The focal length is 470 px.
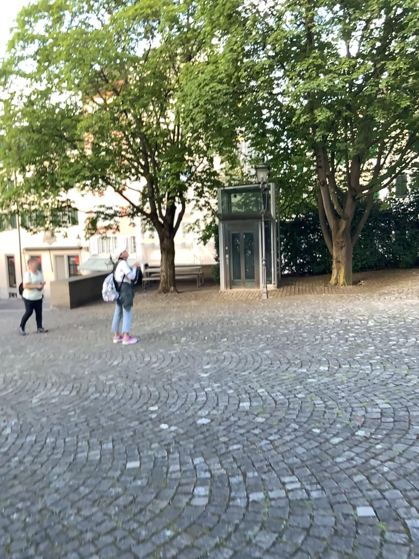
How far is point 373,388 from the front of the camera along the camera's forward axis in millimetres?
3936

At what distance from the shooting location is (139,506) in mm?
2484

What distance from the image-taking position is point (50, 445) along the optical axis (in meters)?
3.49

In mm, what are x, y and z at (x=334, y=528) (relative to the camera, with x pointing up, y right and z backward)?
(-1159, 570, -2125)

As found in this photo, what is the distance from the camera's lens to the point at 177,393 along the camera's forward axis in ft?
14.6

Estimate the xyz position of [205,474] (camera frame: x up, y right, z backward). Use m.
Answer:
(-1.18, -0.02, -2.76)

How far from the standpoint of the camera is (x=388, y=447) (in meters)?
2.84

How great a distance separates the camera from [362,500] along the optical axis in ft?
7.64

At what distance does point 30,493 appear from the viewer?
276 cm

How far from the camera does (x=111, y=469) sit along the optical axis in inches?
116

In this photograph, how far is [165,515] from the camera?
93.4 inches

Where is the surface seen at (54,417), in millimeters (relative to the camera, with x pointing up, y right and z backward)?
(-1269, -1361, -4129)

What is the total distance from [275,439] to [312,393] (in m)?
0.96

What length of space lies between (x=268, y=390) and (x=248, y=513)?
75.3 inches
